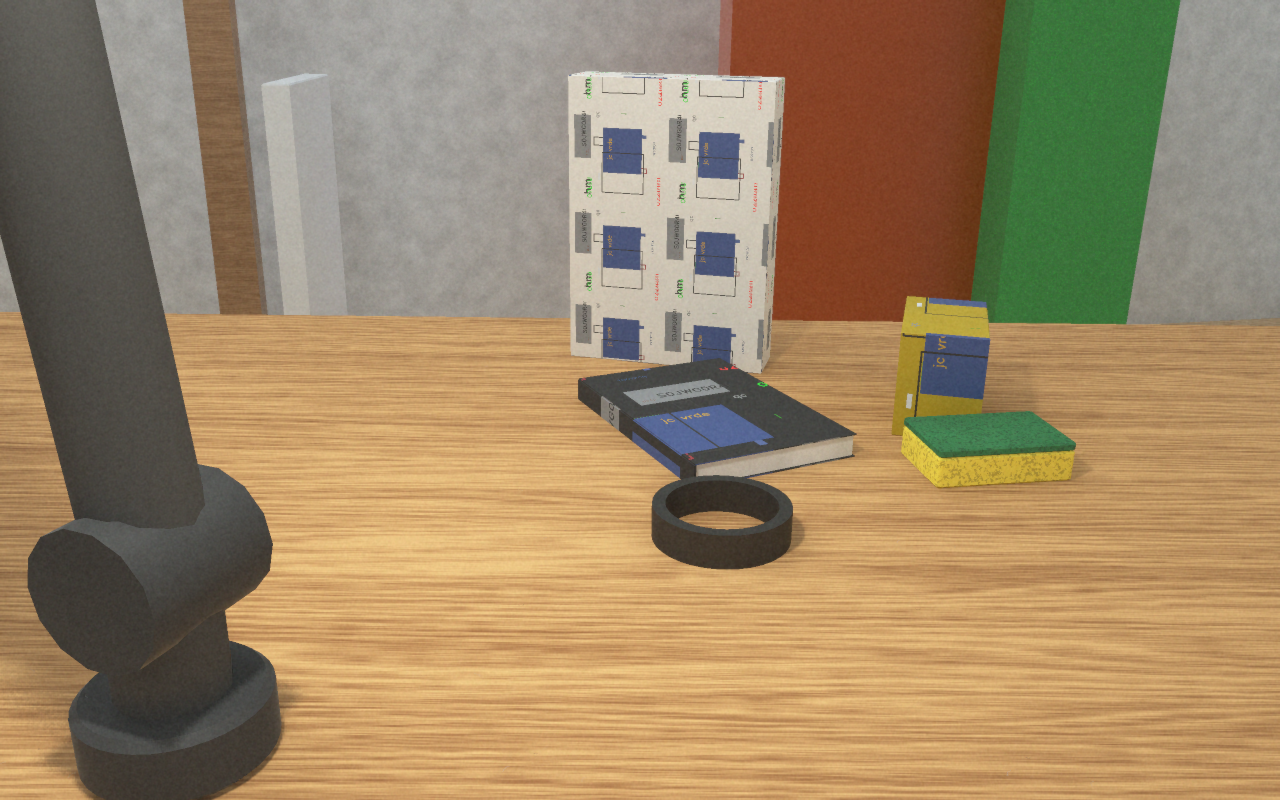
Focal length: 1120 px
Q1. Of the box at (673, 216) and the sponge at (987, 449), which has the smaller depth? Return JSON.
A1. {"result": "sponge"}

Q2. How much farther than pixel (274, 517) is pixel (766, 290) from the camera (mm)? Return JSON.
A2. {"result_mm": 284}

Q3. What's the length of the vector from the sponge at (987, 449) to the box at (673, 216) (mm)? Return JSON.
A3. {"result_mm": 380}

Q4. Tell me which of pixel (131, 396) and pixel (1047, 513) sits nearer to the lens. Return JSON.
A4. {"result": "pixel (131, 396)"}

